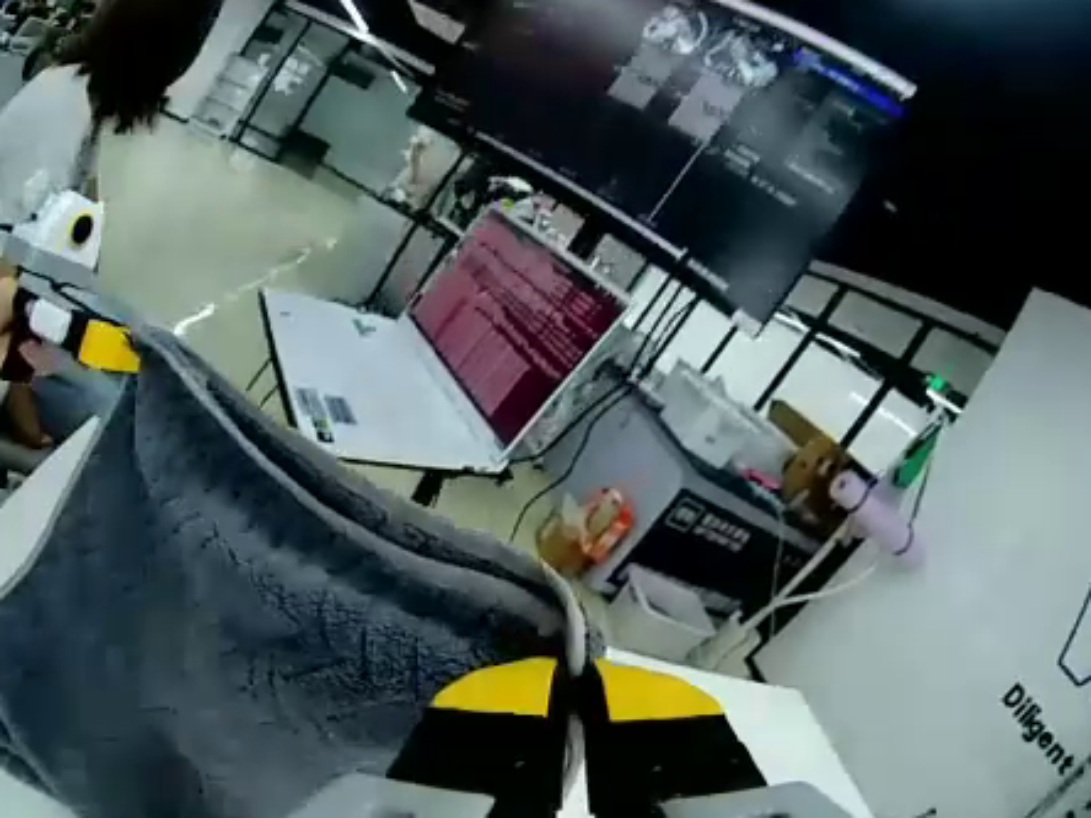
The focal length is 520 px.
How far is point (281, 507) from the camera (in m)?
0.15
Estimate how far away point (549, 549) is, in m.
2.15
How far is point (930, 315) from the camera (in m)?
3.03
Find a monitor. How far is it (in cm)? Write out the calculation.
Position in the image: (509, 315)
Edges: (460, 382), (562, 252)
Apparent size = sqrt((562 - 460)^2 + (382 - 252)^2) = 165 px
Actual size ≈ 21.1 cm
Depth = focal length * actual size / apparent size = 520 * 21.1 / 165 = 66.5 cm
